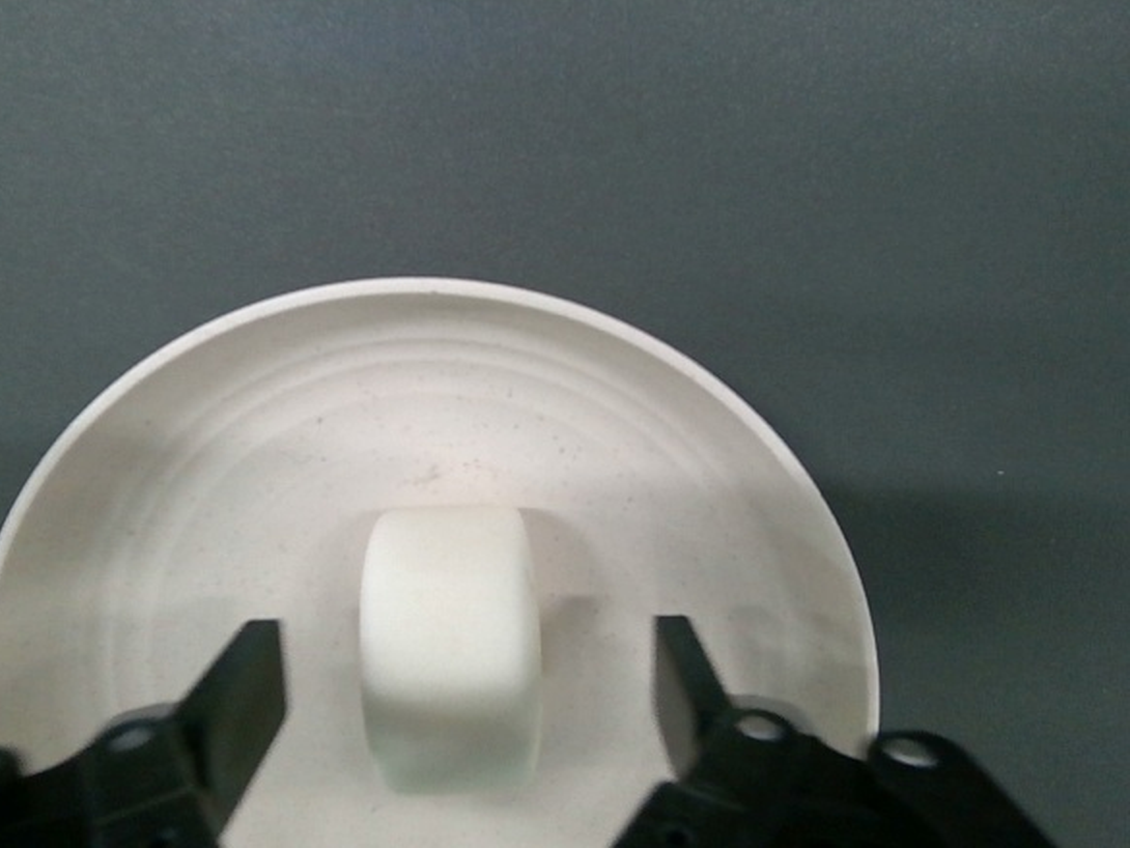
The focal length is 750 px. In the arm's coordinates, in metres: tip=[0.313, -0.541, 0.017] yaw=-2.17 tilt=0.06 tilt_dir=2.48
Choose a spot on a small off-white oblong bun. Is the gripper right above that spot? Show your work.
Small off-white oblong bun: pixel (451, 646)
Spot straight below the gripper: (470, 675)
Offset right in the picture ≈ -0.002 m
Offset up in the picture ≈ 0.016 m
Picture right, in the arm's axes = (cos(yaw), sin(yaw)) = (cos(-2.17), sin(-2.17)) = (-0.564, -0.826)
Picture up, in the arm's axes = (-sin(yaw), cos(yaw)) = (0.826, -0.564)
Move = offset right × picture right + offset up × picture up = -0.002 × (-0.564, -0.826) + 0.016 × (0.826, -0.564) = (0.014, -0.007) m
Target = tip + move = (0.313, -0.541) + (0.014, -0.007) = (0.327, -0.548) m
Distance to move = √(0.014² + (-0.007)²) = 0.016 m
Lined up (within 0.02 m)? 0.016 < 0.02, so yes
